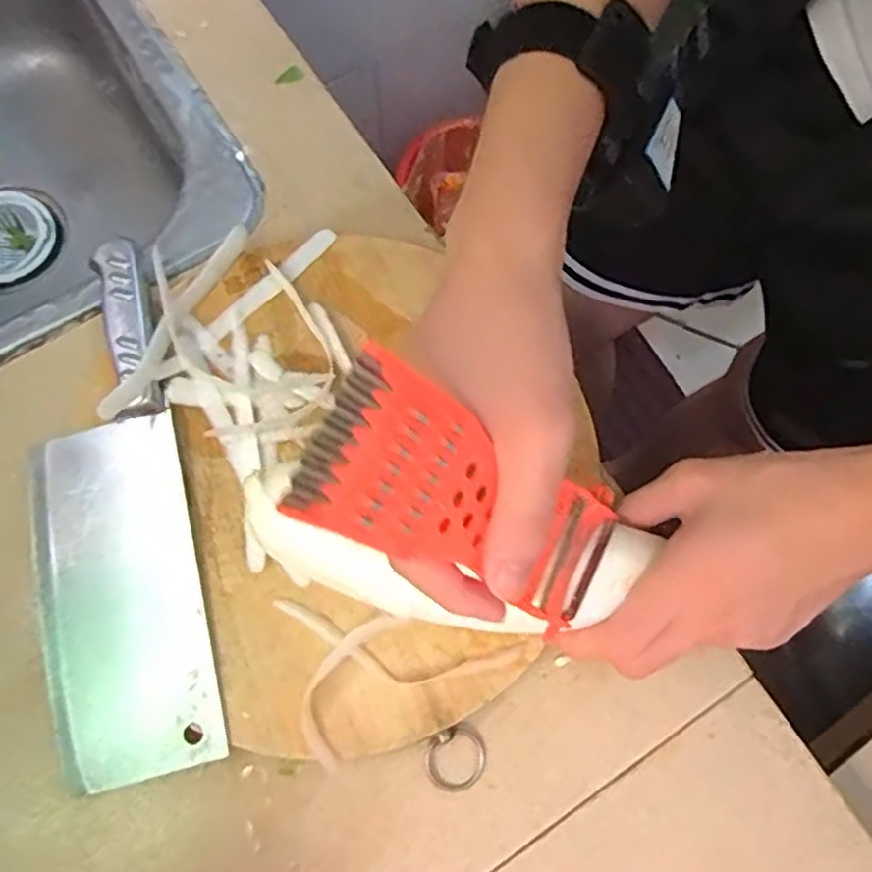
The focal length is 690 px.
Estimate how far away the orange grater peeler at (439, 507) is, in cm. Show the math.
Edge pixels: (313, 432), (598, 565)
Actual size ≈ 11.7 cm
Apparent size = √((598 - 313)² + (565 - 432)²) = 315 px
Depth = focal length · actual size / apparent size = 690 · 11.7 / 315 = 25.6 cm
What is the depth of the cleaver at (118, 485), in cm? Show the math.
Edge pixels: (100, 245), (190, 767)
Actual size ≈ 28.3 cm
Apparent size = √((190 - 100)² + (767 - 245)²) = 530 px
Depth = focal length · actual size / apparent size = 690 · 28.3 / 530 = 36.8 cm
